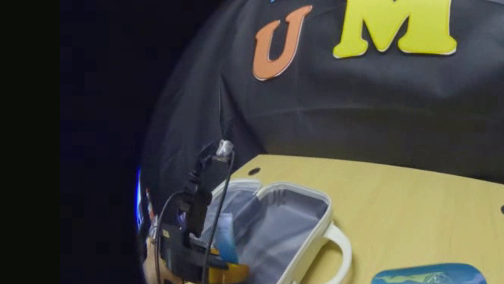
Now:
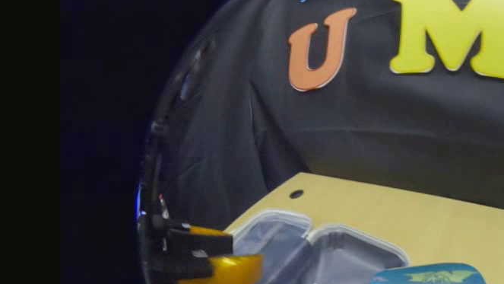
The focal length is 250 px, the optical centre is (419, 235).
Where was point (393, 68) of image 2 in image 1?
[335, 54]
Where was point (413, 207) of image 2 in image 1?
[352, 173]
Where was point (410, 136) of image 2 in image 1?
[349, 111]
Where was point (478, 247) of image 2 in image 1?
[405, 201]
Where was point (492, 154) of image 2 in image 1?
[422, 121]
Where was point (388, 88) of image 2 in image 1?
[331, 71]
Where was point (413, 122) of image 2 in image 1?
[351, 99]
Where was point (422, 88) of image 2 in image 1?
[358, 69]
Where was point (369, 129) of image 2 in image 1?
[314, 107]
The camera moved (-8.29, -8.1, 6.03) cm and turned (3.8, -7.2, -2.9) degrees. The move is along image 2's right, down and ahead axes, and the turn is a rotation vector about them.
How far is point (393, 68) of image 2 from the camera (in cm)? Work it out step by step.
Match in image 1: (335, 54)
Lens distortion: too large to triangulate
Depth ≈ 51.2 cm
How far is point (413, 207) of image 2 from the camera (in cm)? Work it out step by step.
Match in image 1: (352, 173)
Lens distortion: too large to triangulate
Depth ≈ 65.7 cm
